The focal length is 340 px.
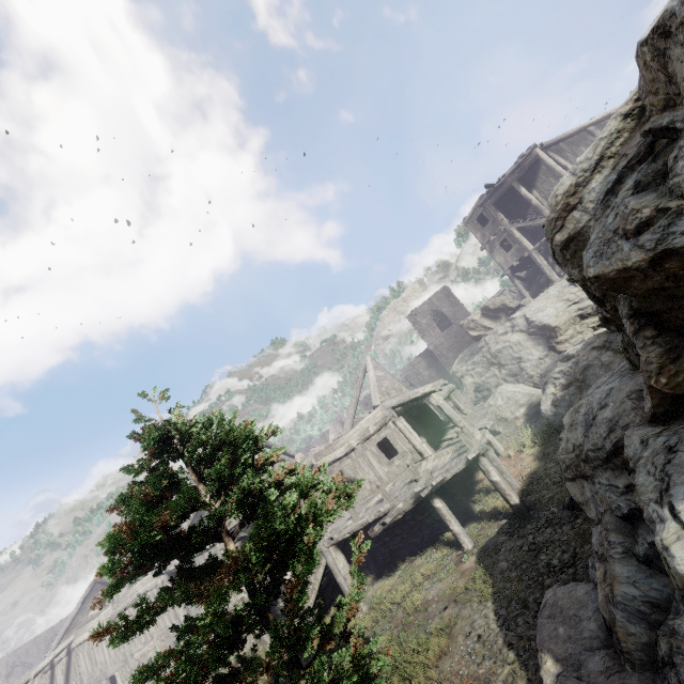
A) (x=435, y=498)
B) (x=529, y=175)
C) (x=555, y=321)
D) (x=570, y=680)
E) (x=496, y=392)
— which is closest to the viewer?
(x=570, y=680)

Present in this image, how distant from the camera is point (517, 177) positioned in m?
25.0

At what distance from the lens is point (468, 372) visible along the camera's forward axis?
26.4 m

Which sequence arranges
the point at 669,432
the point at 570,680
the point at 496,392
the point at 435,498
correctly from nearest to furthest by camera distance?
the point at 669,432 → the point at 570,680 → the point at 435,498 → the point at 496,392

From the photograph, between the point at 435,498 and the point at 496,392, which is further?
the point at 496,392

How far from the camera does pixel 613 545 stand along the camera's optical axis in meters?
5.34

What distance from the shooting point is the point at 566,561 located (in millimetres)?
7992

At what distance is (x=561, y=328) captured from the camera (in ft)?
64.0

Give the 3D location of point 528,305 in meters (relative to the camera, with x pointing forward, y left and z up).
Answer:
(22.45, -12.24, 2.42)

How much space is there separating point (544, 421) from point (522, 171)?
59.1 feet

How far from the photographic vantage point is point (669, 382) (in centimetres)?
388

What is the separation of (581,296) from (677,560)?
68.0ft

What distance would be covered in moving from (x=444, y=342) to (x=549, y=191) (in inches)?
729

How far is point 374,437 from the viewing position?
15625 millimetres

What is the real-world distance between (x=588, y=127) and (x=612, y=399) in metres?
25.6

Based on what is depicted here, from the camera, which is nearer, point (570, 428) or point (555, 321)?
point (570, 428)

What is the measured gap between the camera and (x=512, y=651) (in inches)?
272

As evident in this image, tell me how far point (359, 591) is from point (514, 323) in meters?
20.4

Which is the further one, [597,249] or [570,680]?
[570,680]

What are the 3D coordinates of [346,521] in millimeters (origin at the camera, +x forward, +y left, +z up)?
(13703, -193, -7173)

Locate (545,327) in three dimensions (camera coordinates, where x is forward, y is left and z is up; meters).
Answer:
(20.08, -11.95, 0.85)

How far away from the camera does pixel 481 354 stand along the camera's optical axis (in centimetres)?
2517

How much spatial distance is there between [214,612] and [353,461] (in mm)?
12080
